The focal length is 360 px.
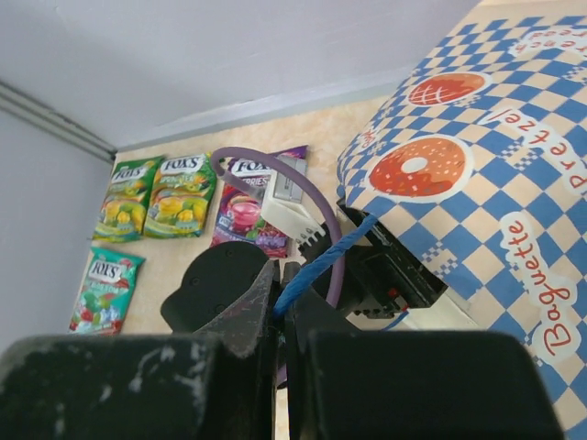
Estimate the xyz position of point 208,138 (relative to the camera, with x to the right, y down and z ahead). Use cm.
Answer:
(-14.8, -14.7, 62.8)

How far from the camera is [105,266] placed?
0.610 meters

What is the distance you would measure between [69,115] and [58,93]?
0.229ft

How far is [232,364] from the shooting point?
0.037m

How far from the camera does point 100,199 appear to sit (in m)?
0.780

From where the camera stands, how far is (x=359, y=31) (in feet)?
1.456

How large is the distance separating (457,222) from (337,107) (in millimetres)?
392

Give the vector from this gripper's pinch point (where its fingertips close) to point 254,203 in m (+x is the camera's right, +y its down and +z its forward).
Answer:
(-0.049, -0.047, 0.342)

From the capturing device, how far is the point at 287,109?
0.565 m

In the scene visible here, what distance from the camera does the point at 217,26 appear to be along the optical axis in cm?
46.1

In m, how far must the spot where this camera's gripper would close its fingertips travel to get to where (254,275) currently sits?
0.063

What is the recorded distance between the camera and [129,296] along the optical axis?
23.00 inches

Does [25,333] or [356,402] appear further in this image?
[25,333]

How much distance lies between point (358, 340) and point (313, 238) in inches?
7.33

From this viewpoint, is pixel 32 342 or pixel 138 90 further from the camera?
pixel 138 90

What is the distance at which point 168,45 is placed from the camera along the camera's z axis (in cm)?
50.2

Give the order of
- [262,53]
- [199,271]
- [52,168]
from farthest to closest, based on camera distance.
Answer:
1. [52,168]
2. [262,53]
3. [199,271]

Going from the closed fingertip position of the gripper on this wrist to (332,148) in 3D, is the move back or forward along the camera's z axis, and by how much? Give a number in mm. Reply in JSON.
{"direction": "forward", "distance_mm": 349}

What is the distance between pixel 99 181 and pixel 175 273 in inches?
14.43

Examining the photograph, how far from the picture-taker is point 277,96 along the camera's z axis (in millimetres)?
576

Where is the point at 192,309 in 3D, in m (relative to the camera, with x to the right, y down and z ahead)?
(-0.056, 0.048, 0.199)

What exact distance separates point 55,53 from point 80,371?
0.670 metres

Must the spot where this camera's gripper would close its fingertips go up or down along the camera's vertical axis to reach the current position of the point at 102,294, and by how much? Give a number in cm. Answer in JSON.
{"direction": "down", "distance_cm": 9.8}

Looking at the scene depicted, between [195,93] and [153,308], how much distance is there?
0.358 meters

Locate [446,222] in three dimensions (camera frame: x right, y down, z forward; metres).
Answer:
(0.070, 0.000, 0.163)

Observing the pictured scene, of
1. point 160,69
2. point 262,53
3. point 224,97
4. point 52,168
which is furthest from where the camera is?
point 52,168

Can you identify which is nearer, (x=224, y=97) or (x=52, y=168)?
(x=224, y=97)
